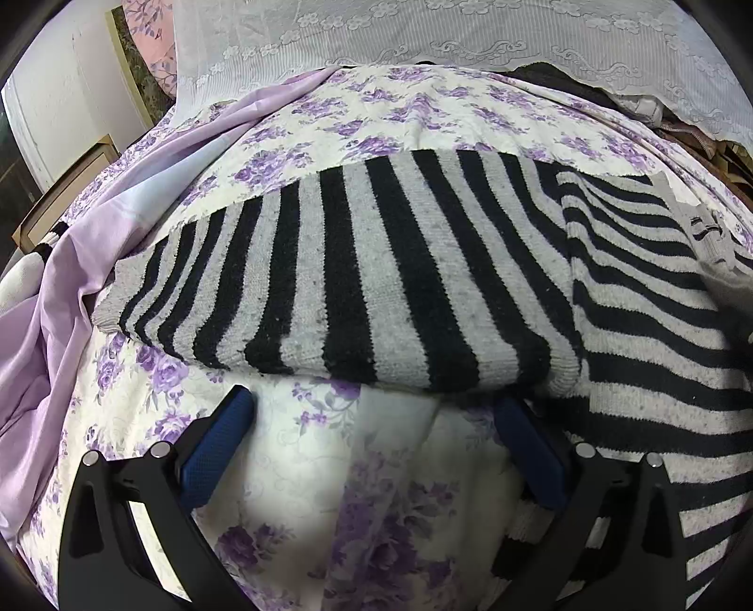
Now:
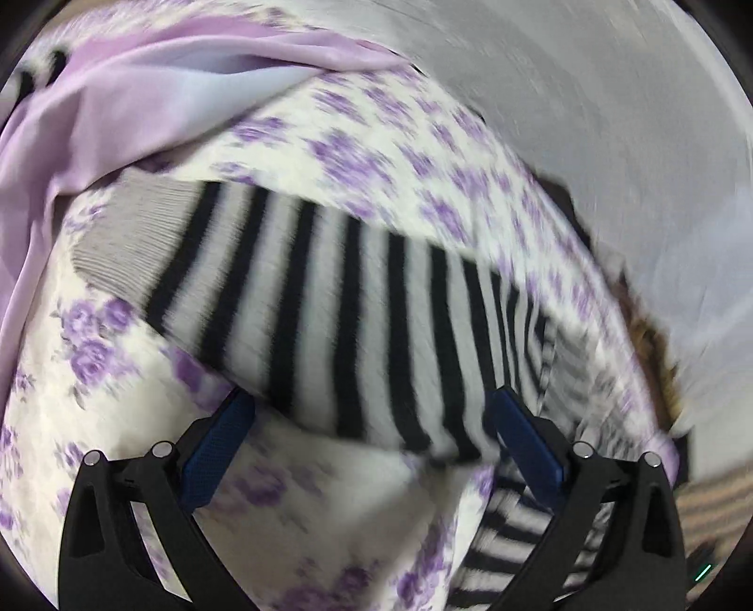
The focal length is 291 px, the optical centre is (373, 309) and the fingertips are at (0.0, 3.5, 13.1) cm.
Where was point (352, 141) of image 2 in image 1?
[275, 152]
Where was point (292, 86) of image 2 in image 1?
[228, 147]
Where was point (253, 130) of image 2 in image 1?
[195, 194]
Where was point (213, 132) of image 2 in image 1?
[169, 211]
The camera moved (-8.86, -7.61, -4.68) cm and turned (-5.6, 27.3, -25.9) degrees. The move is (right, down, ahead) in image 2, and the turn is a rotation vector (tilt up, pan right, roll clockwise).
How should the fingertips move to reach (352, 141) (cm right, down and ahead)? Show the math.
Same point in image 1: (275, 152)
Lens distortion: large, but it has little effect on this depth
Corrected for the turn = (275, 152) rotated by (5.6, -27.3, 25.9) degrees = (196, -12)
Disparity in x = 196 − 352 = -156 px
Pixels from centre = 196 − 373 = -177 px
Depth = (focal length × move right − pixels from centre × move ahead) / disparity = (291 × (-8.86) − (-177) × (-4.68)) / (-156) = (-2578.26 − 828.36) / (-156) = -3406.62 / (-156) = 21.8 cm
Right of the camera ≈ -1.8 cm
Down from the camera ≈ -14.3 cm
From the fingertips = (right, down, depth) − fingertips = (-1.8, -14.3, 21.8) − (0.0, 3.5, 13.1) = (-1.8, -17.8, 8.7) cm
If I closed now, would that point be between the fingertips? no
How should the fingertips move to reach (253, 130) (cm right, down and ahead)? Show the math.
Same point in image 1: (195, 194)
Lens distortion: too large to triangulate
Depth by eye ≈ 16.3 cm
Right of the camera ≈ -8.4 cm
Down from the camera ≈ -12.6 cm
From the fingertips = (right, down, depth) − fingertips = (-8.4, -12.6, 16.3) − (0.0, 3.5, 13.1) = (-8.4, -16.1, 3.2) cm
If I closed now, would that point be between the fingertips? no
